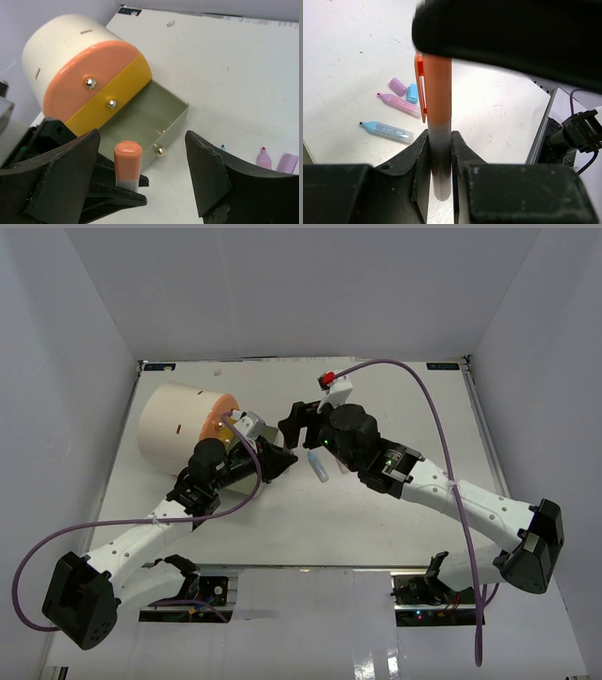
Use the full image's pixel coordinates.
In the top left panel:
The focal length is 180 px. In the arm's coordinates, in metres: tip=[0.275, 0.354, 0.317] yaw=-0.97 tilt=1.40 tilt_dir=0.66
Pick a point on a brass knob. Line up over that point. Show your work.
Brass knob: pixel (160, 150)
Where the gripper would land: (190, 184)
Gap right in the picture ≈ -0.049 m
Gap up in the picture ≈ 0.061 m
Picture right, in the arm's axes = (cos(yaw), sin(yaw)) = (cos(-0.97), sin(-0.97)) = (0.565, -0.825)
Picture up, in the arm's axes = (-sin(yaw), cos(yaw)) = (0.825, 0.565)
Move = gap right · picture right + gap up · picture up = -0.049 · (0.565, -0.825) + 0.061 · (0.825, 0.565) = (0.023, 0.075) m
Goal = tip + move = (0.275, 0.354) + (0.023, 0.075) = (0.298, 0.429) m
Length of the move = √(0.023² + 0.075²) = 0.078 m
Lined up already (within 0.02 m)? 0.078 ≥ 0.02, so no
